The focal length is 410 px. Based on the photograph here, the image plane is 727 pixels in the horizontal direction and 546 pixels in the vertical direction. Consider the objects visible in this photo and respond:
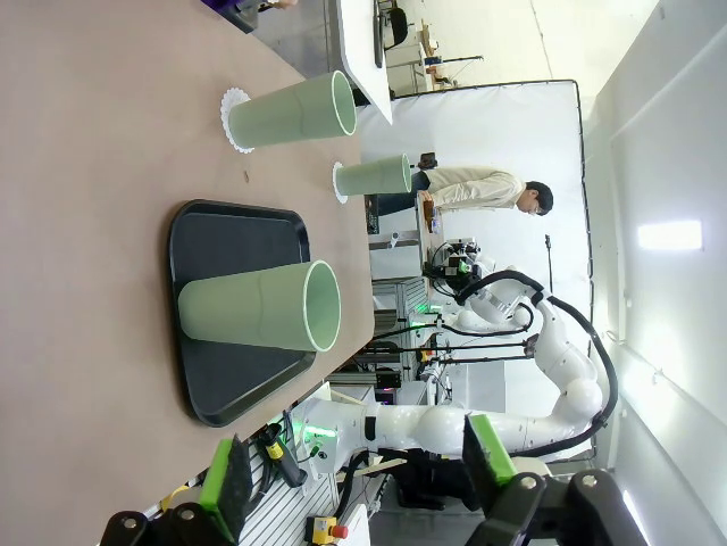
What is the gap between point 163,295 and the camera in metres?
0.394

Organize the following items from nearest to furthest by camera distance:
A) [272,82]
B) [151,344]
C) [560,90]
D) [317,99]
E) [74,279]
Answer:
[74,279]
[151,344]
[317,99]
[272,82]
[560,90]

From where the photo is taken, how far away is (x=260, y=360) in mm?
591

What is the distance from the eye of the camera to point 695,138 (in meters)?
2.014

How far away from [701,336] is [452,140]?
2.487 metres

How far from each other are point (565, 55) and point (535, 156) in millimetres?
1265

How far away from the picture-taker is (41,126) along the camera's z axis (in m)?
0.238

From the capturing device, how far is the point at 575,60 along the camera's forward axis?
3187 mm

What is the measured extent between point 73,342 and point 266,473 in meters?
0.611

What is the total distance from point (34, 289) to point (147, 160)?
0.602ft

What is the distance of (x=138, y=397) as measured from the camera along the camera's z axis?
34.6 cm

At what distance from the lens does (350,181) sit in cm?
93.8

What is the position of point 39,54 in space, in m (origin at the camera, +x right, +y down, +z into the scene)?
(-0.255, -0.182, 0.220)

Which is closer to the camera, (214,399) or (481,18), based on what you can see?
(214,399)

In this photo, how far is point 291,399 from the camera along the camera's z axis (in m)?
0.677

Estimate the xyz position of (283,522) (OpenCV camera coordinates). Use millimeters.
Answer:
(-168, 544, 814)

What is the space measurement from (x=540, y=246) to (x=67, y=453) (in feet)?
11.354

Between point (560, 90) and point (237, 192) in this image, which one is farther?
point (560, 90)

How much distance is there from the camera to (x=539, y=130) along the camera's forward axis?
10.019 ft

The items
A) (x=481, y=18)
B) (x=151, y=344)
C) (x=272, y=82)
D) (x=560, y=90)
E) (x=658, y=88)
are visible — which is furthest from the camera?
(x=481, y=18)

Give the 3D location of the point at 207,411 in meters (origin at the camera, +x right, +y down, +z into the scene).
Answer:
(-0.177, 0.153, 0.449)

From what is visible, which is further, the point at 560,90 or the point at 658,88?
the point at 560,90

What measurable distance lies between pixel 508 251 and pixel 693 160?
5.623 feet
